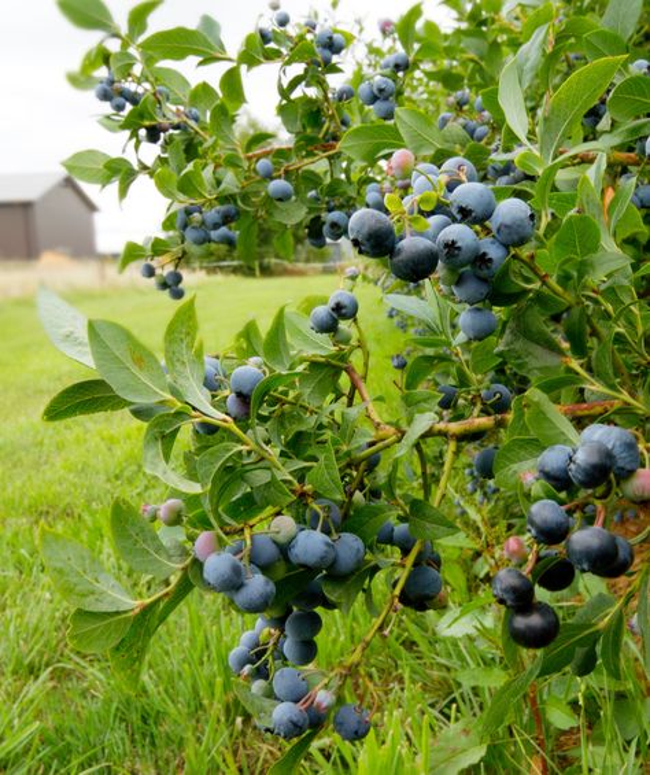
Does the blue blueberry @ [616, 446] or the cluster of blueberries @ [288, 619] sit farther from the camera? The cluster of blueberries
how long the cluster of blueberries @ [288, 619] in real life Approx. 7.8 centimetres
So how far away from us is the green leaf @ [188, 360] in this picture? Approx. 39.0 centimetres
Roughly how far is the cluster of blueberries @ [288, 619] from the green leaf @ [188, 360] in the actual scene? Approx. 10.8 centimetres
